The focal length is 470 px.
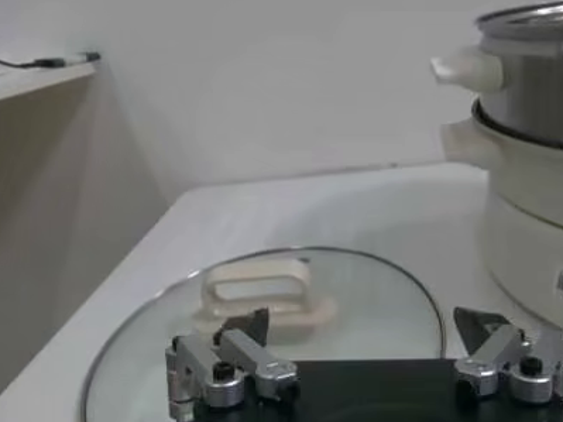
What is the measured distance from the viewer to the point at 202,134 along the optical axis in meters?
0.719

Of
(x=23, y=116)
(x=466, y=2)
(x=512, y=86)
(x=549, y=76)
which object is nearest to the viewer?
(x=549, y=76)

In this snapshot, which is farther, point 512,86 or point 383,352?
point 383,352

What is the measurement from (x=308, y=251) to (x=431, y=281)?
0.454ft

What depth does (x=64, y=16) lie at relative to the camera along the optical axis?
26.79 inches

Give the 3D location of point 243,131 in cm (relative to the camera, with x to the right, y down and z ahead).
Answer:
(-5.5, -11.8, 70.7)

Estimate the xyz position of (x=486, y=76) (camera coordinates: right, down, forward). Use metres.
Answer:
(0.142, -0.093, 0.306)

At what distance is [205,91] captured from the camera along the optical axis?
0.691 metres

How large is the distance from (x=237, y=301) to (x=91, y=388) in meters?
0.128

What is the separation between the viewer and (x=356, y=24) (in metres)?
0.619

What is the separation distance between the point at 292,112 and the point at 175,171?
0.209 meters

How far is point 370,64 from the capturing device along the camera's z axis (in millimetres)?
637

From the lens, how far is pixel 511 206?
0.332 m

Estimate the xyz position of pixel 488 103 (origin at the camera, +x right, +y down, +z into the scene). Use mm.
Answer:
(158, -82, 335)

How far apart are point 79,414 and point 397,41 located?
55.2 cm

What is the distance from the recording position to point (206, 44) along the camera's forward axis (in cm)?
66.4

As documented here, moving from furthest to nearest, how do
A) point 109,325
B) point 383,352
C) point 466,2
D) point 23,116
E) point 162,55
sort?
point 23,116
point 162,55
point 466,2
point 109,325
point 383,352

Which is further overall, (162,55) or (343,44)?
(162,55)

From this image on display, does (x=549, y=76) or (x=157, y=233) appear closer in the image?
(x=549, y=76)

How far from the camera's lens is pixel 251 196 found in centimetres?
68.0

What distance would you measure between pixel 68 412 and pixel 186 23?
504 mm

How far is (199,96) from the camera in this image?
0.696 meters

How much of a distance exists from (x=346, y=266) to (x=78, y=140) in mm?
501
